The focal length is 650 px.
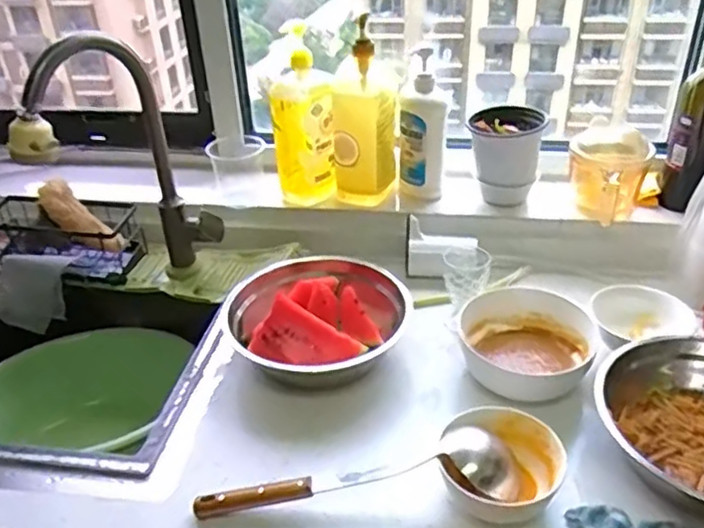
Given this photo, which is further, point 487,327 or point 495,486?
point 487,327

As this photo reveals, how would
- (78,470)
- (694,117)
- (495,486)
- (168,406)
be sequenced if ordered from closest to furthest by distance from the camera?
1. (495,486)
2. (78,470)
3. (168,406)
4. (694,117)

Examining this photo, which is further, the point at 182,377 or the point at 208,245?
the point at 208,245

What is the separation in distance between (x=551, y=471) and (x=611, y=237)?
1.560 ft

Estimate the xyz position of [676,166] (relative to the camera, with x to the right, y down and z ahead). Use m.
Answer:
(0.509, -0.153, 1.012)

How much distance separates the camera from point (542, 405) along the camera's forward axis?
0.82 metres

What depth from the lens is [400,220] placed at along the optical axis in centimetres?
104.4

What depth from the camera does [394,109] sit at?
1055 millimetres

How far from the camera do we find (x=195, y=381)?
86.6cm

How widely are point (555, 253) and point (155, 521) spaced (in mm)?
709

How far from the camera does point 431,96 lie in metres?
1.02

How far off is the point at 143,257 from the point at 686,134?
89.8 cm

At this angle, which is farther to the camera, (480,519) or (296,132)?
(296,132)

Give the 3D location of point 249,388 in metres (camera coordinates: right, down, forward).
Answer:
(-0.136, 0.164, 0.854)

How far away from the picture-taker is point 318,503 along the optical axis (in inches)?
27.16

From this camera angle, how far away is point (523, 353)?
87.6 cm

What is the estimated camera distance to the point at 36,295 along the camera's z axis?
1.02 meters

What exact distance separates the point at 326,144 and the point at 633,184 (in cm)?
49.8

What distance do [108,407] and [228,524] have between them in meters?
0.50

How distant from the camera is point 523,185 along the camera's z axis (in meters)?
1.04

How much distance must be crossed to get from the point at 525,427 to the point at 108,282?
714 millimetres

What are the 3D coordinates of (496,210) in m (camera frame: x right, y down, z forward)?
(0.249, -0.092, 1.113)

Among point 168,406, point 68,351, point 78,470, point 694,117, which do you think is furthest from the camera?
point 68,351
